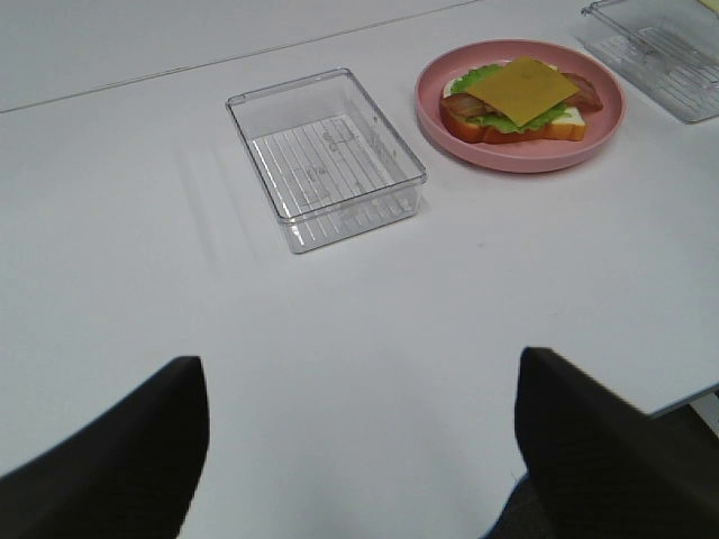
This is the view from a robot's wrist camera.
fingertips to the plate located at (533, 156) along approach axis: 40.6 centimetres
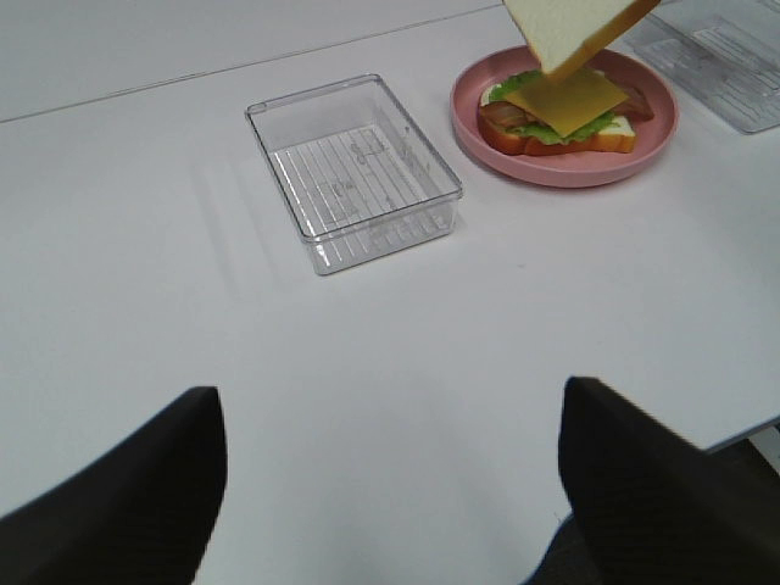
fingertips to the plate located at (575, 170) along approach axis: 40.7 centimetres
